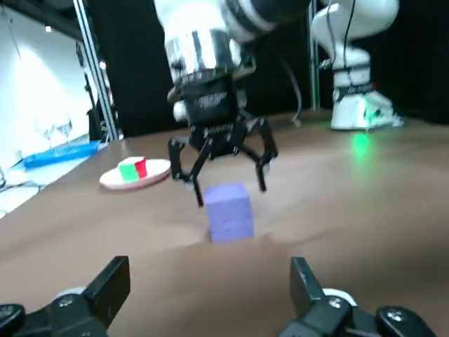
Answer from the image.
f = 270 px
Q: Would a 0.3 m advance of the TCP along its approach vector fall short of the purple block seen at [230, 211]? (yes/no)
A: No.
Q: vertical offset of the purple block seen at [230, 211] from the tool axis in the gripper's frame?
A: Down: 0.027 m.
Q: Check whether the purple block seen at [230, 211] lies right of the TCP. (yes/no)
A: Yes.
